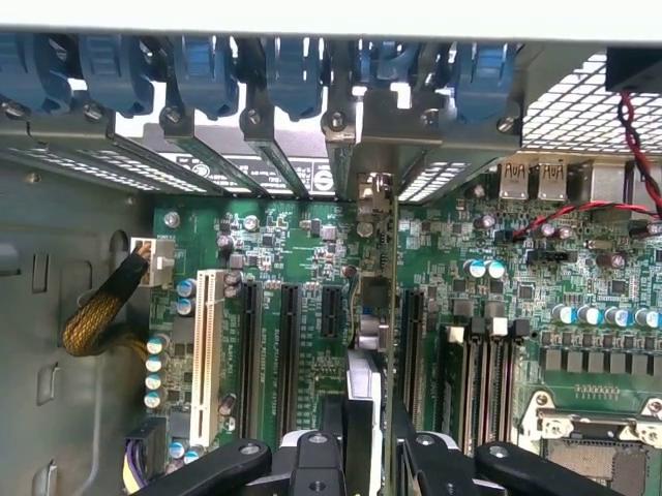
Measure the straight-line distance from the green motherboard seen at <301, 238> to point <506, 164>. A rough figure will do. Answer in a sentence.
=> I get 0.11 m.
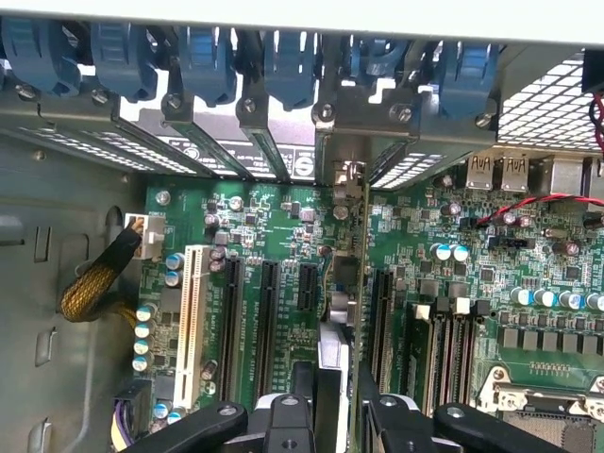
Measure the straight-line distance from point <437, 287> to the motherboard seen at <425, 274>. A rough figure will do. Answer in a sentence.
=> I get 0.01 m.
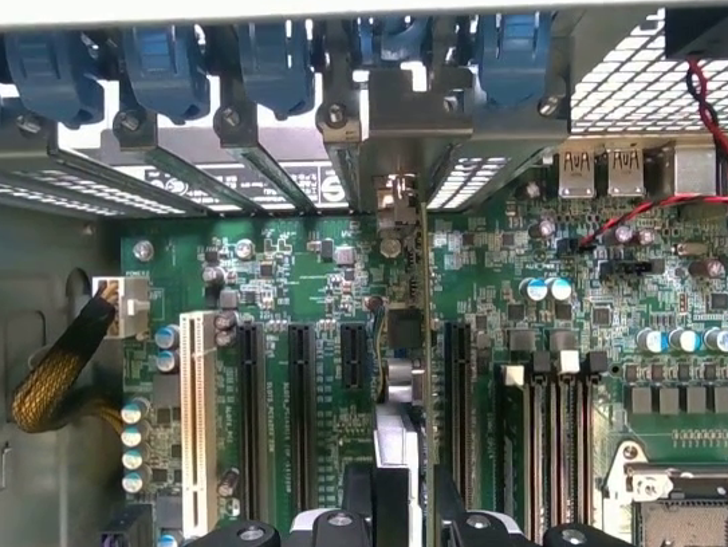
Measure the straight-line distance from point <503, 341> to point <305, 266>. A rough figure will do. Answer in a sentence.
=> I get 0.09 m.
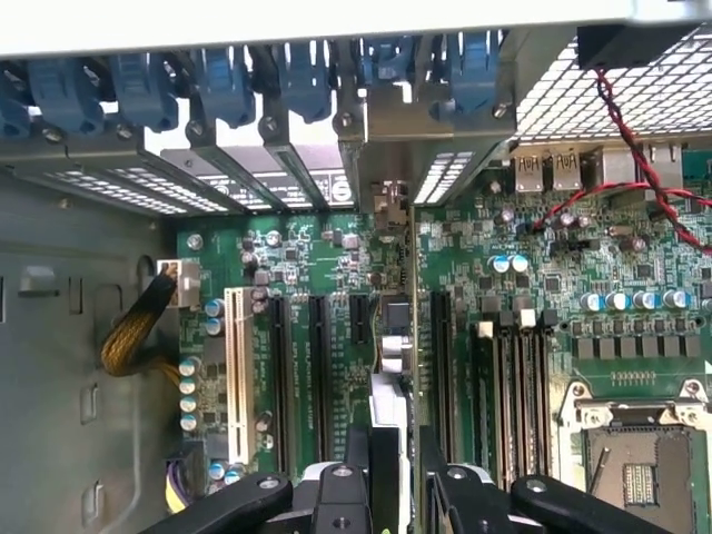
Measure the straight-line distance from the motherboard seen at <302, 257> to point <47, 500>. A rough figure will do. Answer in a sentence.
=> I get 0.14 m.
